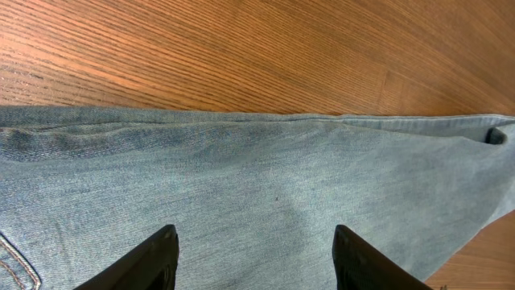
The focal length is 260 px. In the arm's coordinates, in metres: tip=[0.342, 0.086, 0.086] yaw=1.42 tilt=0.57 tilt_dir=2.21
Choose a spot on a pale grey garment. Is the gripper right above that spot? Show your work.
Pale grey garment: at (254, 178)
Spot straight below the gripper: (198, 183)
Offset right in the image ≈ 0.044 m
Offset up in the image ≈ 0.001 m
Image right, in the arm's axes = (cos(yaw), sin(yaw)) = (cos(1.42), sin(1.42)) = (0.150, 0.989)
Image up, in the arm's axes = (-sin(yaw), cos(yaw)) = (-0.989, 0.150)
Move = offset right × image right + offset up × image up = 0.044 × (0.150, 0.989) + 0.001 × (-0.989, 0.150) = (0.006, 0.044) m
Goal = tip + move = (0.342, 0.086) + (0.006, 0.044) = (0.348, 0.130) m
Distance to move = √(0.006² + 0.044²) = 0.044 m
Lined up (within 0.02 m)? 0.044 ≥ 0.02, so no
